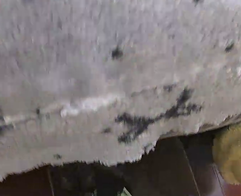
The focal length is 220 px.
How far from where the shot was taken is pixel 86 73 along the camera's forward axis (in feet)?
0.452

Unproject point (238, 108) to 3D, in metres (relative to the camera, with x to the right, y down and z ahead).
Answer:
(0.152, 0.007, 0.257)

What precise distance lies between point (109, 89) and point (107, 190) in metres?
0.342

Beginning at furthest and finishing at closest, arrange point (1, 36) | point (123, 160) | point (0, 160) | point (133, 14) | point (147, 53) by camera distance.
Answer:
point (123, 160) → point (0, 160) → point (147, 53) → point (133, 14) → point (1, 36)

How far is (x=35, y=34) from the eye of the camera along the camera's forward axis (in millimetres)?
108

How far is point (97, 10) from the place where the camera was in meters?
0.113

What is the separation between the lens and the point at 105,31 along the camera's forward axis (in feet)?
0.401

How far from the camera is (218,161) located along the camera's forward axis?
432 millimetres

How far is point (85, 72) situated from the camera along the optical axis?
0.137m

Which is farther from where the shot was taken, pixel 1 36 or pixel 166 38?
pixel 166 38

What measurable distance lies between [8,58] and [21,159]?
110 millimetres

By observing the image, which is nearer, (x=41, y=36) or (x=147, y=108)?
(x=41, y=36)

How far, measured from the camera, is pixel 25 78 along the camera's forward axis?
12.4cm

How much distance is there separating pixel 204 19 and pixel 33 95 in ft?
0.410

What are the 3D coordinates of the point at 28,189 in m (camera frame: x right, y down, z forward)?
(-0.199, 0.195, 0.421)

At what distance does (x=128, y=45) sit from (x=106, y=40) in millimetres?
15

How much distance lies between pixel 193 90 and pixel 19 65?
14.5cm

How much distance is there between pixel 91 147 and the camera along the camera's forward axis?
0.680 ft

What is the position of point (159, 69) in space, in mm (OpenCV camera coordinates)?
(28, -21, 158)

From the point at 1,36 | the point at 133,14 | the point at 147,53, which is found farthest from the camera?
the point at 147,53

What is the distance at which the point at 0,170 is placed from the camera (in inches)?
7.05

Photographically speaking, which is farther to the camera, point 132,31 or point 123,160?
point 123,160

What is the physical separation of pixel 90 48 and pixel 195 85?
10.4 cm
